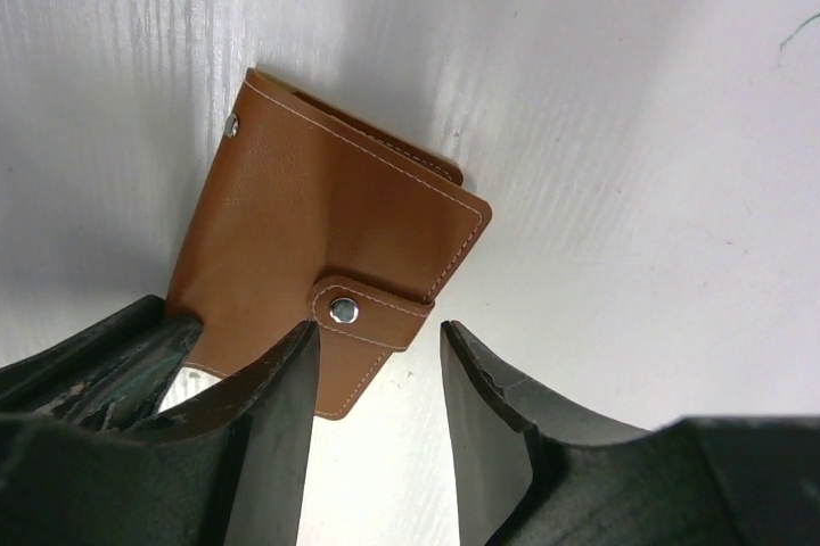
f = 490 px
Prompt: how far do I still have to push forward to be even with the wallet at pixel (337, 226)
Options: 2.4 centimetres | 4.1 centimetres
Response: 2.4 centimetres

